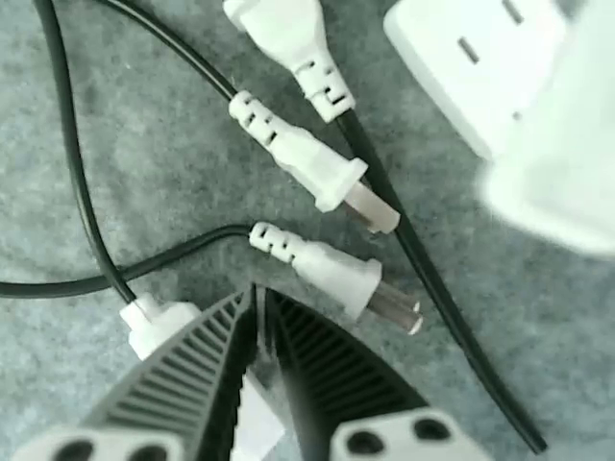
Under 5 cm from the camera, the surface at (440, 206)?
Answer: No.
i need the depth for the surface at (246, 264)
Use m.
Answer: 0.126 m.
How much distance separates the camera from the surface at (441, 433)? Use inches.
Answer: 2.9 in.
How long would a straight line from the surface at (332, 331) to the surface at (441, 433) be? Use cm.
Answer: 3.6 cm.
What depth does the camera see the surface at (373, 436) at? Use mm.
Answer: 73 mm.
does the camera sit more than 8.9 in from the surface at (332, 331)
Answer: No.
